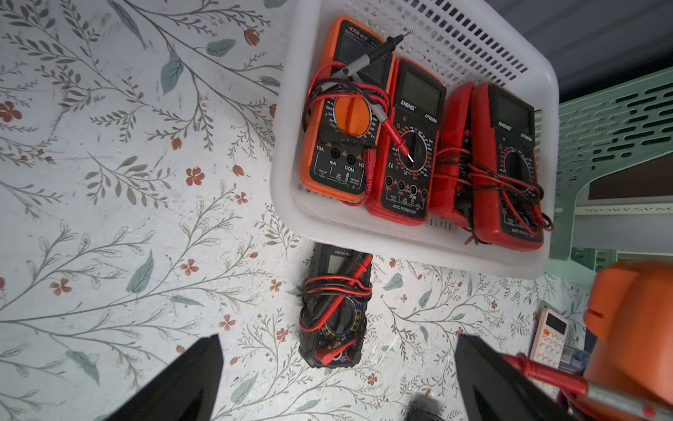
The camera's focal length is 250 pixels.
Query: Guess how far the calculator near (551, 337) is from the lens.
Result: I'd say 475 millimeters.
Query: What distance separates the surface at (593, 99) from the camera?
Result: 398 millimeters, roughly.
Query: Check if the basket near (404, 250) is closer to camera than the black multimeter near (334, 305). Answer yes or no.
Result: Yes
Query: depth from camera for the surface at (396, 297)
Result: The depth is 339 millimeters.
